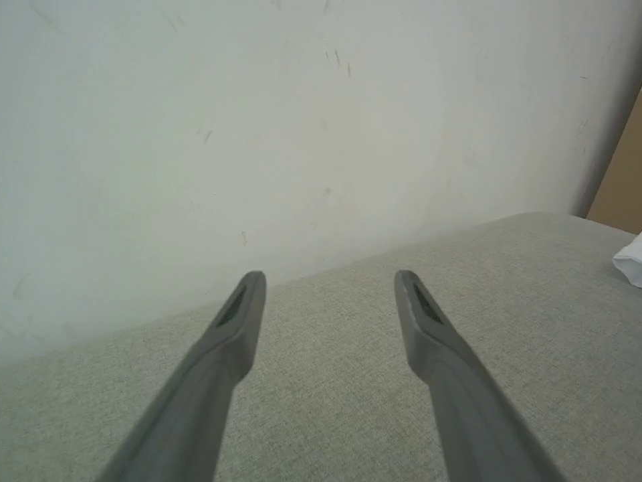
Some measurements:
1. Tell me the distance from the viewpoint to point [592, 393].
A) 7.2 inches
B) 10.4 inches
A
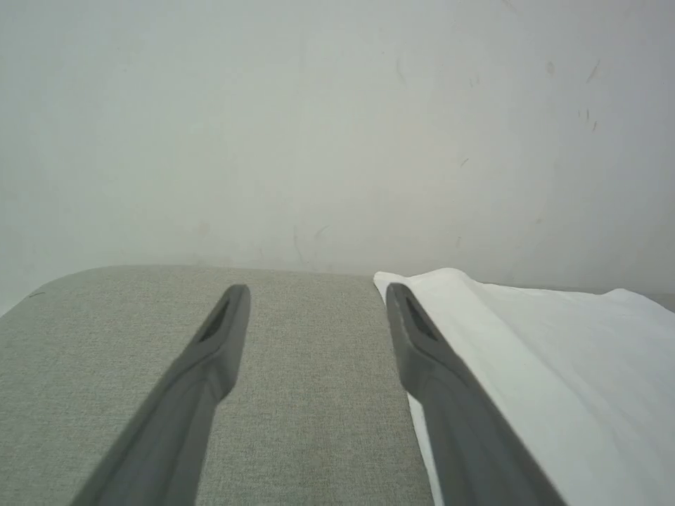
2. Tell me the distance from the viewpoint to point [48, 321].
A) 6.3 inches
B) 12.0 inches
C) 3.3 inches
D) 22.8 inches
B
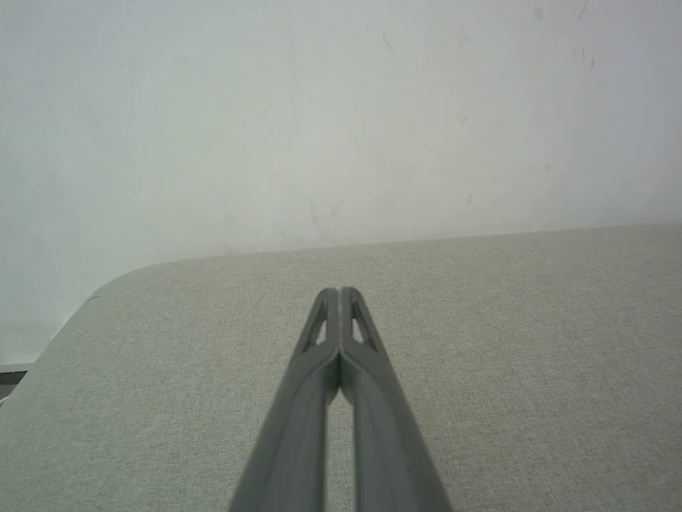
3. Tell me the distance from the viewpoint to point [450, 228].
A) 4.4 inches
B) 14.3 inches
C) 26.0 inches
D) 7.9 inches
C
